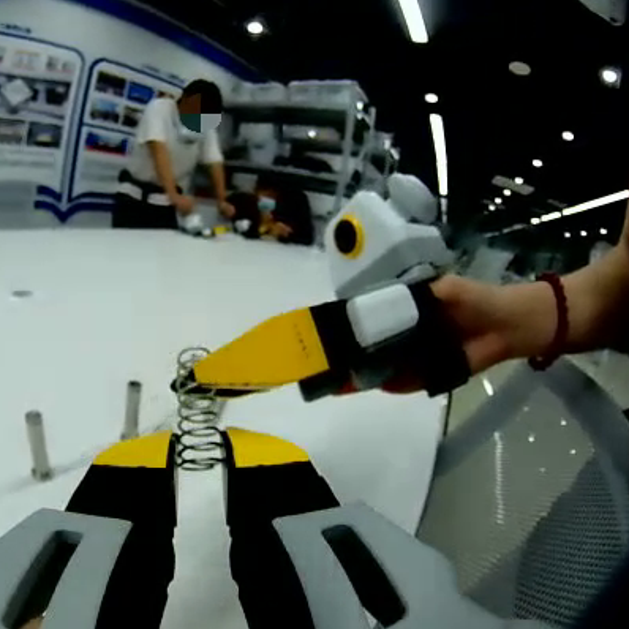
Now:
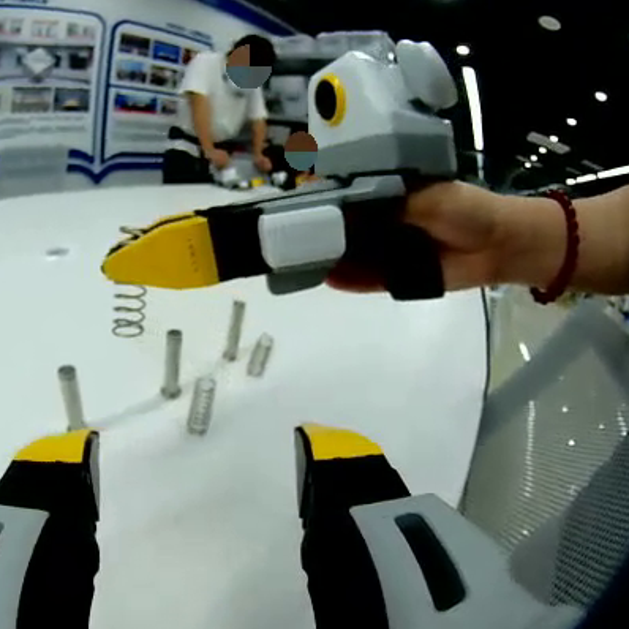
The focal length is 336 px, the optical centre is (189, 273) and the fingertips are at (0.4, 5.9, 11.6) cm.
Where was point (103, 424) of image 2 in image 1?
[69, 467]
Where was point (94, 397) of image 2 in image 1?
[57, 442]
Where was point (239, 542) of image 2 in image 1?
[214, 571]
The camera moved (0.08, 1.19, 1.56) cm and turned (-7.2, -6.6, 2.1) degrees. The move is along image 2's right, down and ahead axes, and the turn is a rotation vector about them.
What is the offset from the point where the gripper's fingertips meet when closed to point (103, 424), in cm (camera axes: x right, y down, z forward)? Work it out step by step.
Same point in image 1: (69, 467)
Lens distortion: too large to triangulate
Estimated depth ≈ 21.9 cm
Right of the camera ≈ -6.2 cm
Down from the camera ≈ 10.9 cm
Offset = (right, down, depth) - fingertips = (-6.2, 10.9, 21.9) - (0.4, 5.9, 11.6) = (-6.6, 5.0, 10.3) cm
Between the fingers? no
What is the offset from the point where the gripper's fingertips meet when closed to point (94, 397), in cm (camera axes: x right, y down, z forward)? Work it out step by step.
Same point in image 1: (57, 442)
Lens distortion: too large to triangulate
Estimated depth ≈ 24.4 cm
Right of the camera ≈ -7.6 cm
Down from the camera ≈ 9.7 cm
Offset = (right, down, depth) - fingertips = (-7.6, 9.7, 24.4) - (0.4, 5.9, 11.6) = (-8.0, 3.8, 12.8) cm
Between the fingers? no
